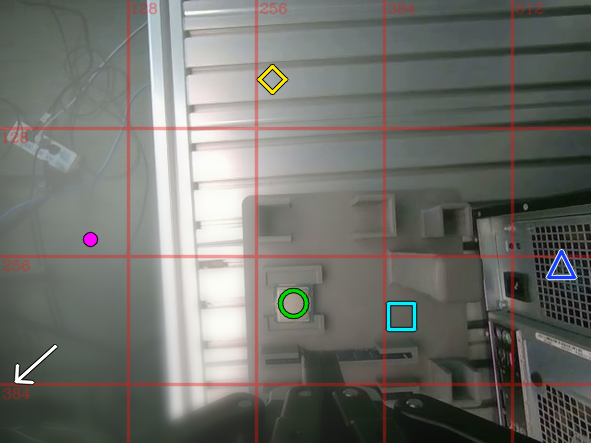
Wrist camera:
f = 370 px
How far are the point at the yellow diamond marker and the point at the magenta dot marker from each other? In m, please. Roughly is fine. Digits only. 1.06
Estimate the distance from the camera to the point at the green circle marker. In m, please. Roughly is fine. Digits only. 0.35
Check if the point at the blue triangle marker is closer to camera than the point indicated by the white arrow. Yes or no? yes
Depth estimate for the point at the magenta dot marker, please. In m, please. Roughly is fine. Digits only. 1.19
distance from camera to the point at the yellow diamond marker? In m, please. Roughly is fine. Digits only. 0.37
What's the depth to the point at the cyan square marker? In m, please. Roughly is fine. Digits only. 0.36
